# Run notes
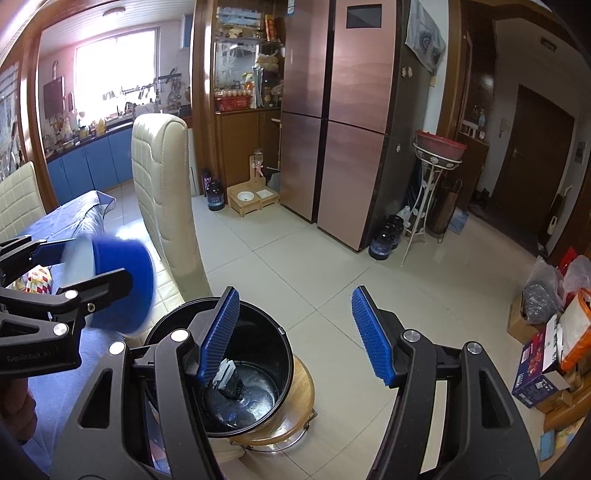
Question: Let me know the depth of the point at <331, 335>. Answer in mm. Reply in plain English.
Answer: In camera coordinates, the point at <331, 335> has a depth of 1008 mm.

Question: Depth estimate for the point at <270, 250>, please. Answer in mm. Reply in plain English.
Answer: From the lens, the point at <270, 250> is about 1489 mm away.

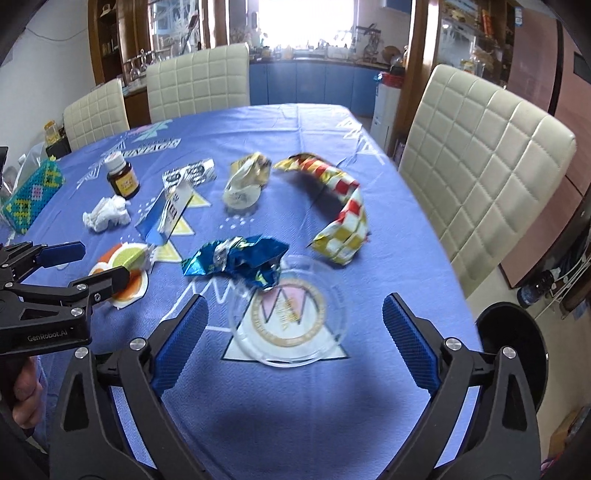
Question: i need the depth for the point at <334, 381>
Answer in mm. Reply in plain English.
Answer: The photo places the point at <334, 381> at a depth of 131 mm.

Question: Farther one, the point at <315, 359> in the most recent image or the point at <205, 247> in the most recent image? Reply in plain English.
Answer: When the point at <315, 359> in the most recent image and the point at <205, 247> in the most recent image are compared by camera distance, the farther is the point at <205, 247> in the most recent image.

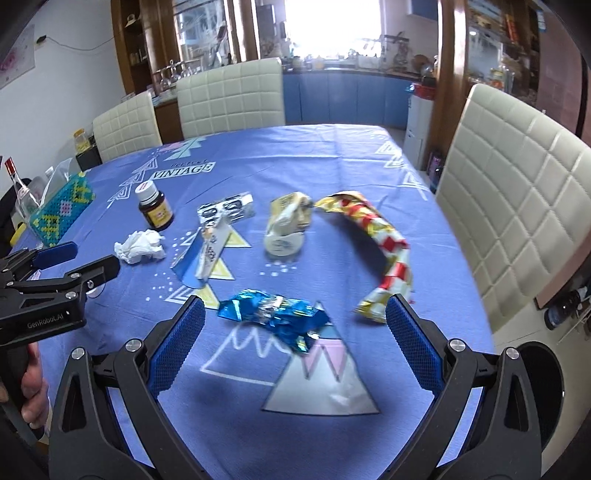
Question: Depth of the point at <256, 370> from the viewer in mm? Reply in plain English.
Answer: In camera coordinates, the point at <256, 370> has a depth of 160 mm.

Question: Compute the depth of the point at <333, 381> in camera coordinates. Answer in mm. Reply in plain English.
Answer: The point at <333, 381> is at a depth of 149 mm.

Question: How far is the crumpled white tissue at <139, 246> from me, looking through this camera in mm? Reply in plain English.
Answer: From the lens, the crumpled white tissue at <139, 246> is about 229 mm away.

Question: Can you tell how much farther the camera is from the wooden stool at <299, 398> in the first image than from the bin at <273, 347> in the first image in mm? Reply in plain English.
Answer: The additional distance from the camera to the wooden stool at <299, 398> in the first image, beyond the bin at <273, 347> in the first image, is 81 mm.

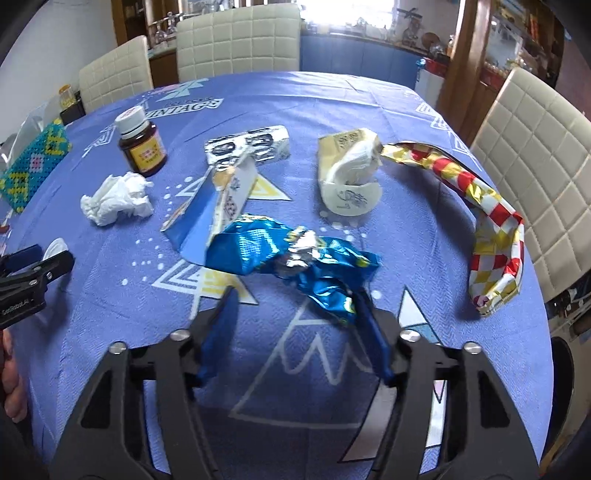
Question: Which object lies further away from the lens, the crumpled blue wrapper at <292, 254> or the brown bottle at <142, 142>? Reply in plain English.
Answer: Of the crumpled blue wrapper at <292, 254> and the brown bottle at <142, 142>, the one farther from the camera is the brown bottle.

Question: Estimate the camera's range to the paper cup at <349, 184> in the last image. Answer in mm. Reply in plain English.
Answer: The photo places the paper cup at <349, 184> in the last image at a depth of 142 mm.

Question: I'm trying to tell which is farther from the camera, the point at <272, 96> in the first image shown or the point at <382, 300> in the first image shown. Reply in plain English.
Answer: Ranking the point at <272, 96> in the first image shown and the point at <382, 300> in the first image shown by depth, the farther comes out as the point at <272, 96> in the first image shown.

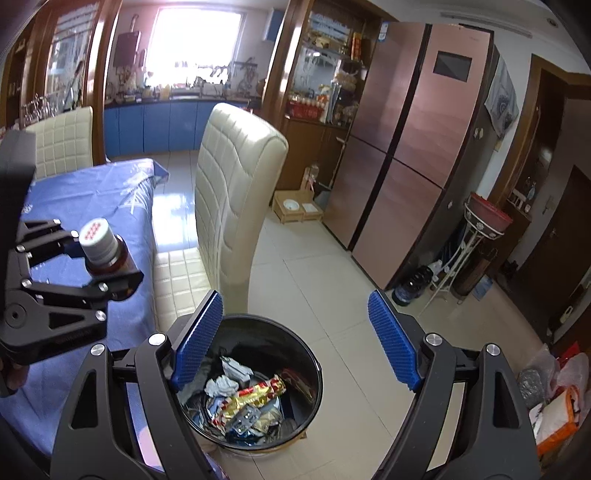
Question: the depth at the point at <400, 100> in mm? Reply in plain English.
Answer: The point at <400, 100> appears at a camera distance of 1061 mm.

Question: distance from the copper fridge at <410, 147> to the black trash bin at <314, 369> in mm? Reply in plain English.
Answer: A string stretched from the copper fridge at <410, 147> to the black trash bin at <314, 369> would measure 1220 mm.

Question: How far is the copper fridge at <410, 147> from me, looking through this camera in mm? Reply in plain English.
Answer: The photo places the copper fridge at <410, 147> at a depth of 1087 mm.

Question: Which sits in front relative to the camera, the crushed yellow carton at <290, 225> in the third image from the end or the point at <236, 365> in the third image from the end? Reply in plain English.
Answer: The nearer to the camera, of the crushed yellow carton at <290, 225> in the third image from the end and the point at <236, 365> in the third image from the end, is the point at <236, 365> in the third image from the end.

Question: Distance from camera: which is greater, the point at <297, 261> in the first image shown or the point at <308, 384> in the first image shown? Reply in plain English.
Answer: Checking the point at <297, 261> in the first image shown against the point at <308, 384> in the first image shown, the farther from the camera turns out to be the point at <297, 261> in the first image shown.

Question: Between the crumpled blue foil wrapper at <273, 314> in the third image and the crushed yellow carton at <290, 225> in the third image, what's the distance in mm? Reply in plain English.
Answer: The Euclidean distance from the crumpled blue foil wrapper at <273, 314> in the third image to the crushed yellow carton at <290, 225> in the third image measures 92 mm.

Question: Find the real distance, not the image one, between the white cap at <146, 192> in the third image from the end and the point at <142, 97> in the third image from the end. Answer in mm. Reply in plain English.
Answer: The segment joining the white cap at <146, 192> in the third image from the end and the point at <142, 97> in the third image from the end has a length of 756 mm.

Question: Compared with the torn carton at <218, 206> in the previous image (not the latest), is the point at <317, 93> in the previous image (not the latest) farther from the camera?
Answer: yep

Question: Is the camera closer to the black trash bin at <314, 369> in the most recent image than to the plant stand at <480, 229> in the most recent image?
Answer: yep

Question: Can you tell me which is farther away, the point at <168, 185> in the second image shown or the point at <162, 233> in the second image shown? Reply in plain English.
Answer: Of the point at <168, 185> in the second image shown and the point at <162, 233> in the second image shown, the one with the larger depth is the point at <168, 185> in the second image shown.

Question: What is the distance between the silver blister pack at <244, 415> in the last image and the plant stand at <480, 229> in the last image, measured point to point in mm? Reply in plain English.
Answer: The distance separating the silver blister pack at <244, 415> in the last image and the plant stand at <480, 229> in the last image is roughly 1362 mm.

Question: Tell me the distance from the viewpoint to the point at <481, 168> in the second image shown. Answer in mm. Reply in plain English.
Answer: The range from the camera to the point at <481, 168> in the second image shown is 288 mm.

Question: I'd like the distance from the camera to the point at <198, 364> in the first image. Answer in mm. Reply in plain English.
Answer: The estimated depth of the point at <198, 364> in the first image from the camera is 64 mm.

